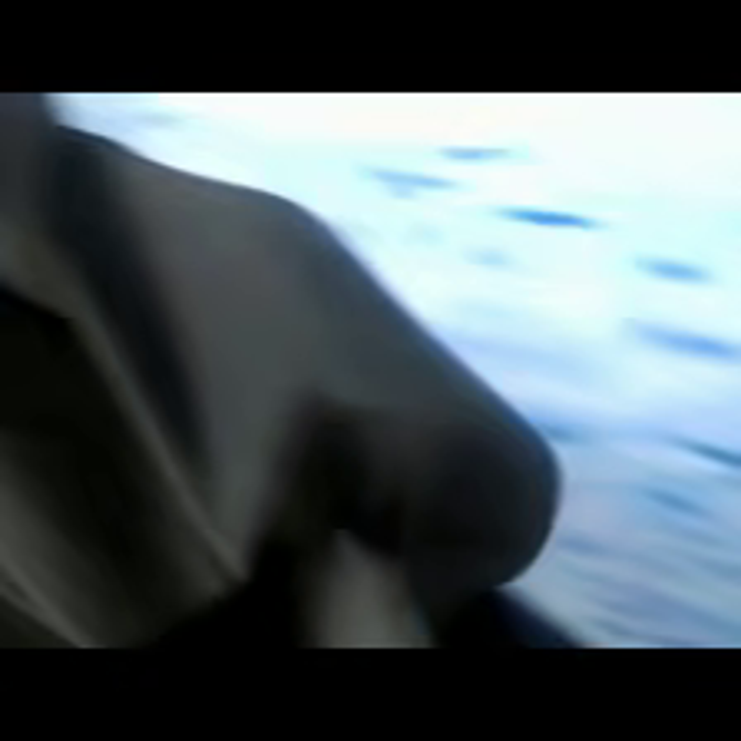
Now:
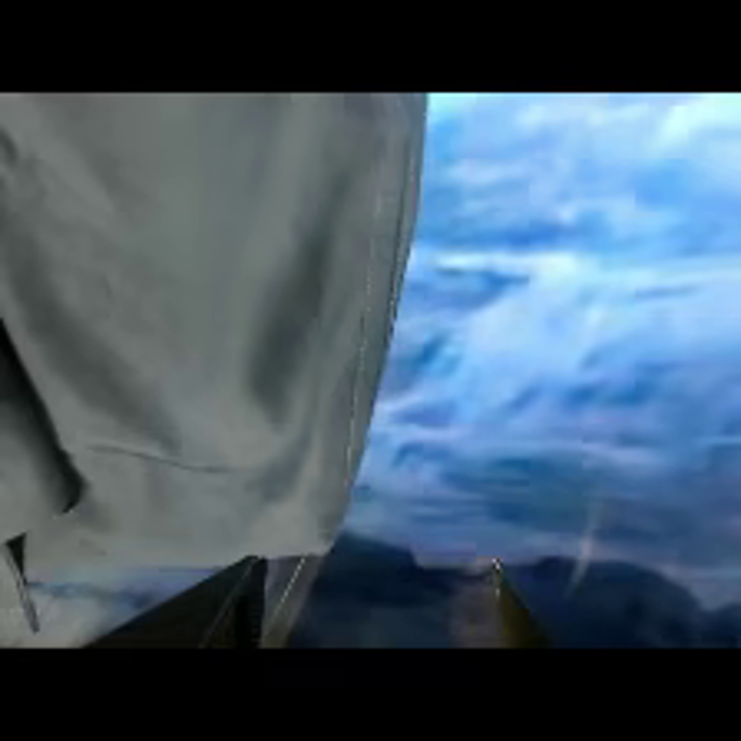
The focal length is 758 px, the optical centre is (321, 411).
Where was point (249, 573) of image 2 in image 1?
on the gripper
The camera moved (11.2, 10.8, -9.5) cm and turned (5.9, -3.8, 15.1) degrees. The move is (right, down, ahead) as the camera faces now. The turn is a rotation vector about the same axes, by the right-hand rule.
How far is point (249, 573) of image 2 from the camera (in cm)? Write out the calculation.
Same point in image 1: it moves with the camera, so can't triangulate
Depth ≈ 15.5 cm
